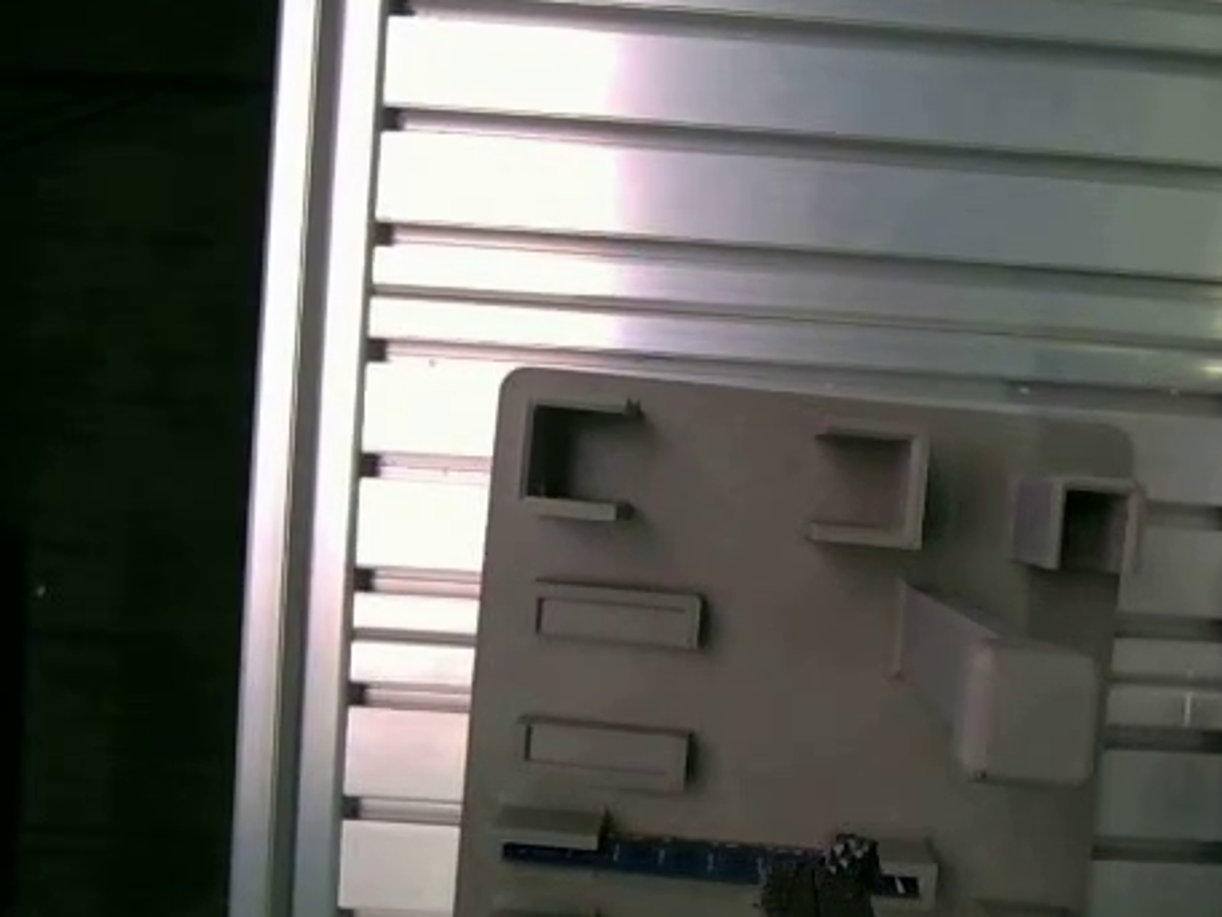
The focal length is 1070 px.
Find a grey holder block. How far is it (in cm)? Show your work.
Pixel: (1014, 698)
Endpoints: (963, 765), (1014, 636)
Size in the image = sqrt((1014 - 963)**2 + (765 - 636)**2) = 139 px
Physical size ~ 3.0 cm
Distance from the camera = focal length * physical size / size in the image = 1070 * 3.0 / 139 = 23.1 cm
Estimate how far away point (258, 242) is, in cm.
113.7
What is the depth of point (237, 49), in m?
1.12
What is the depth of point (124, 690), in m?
1.15
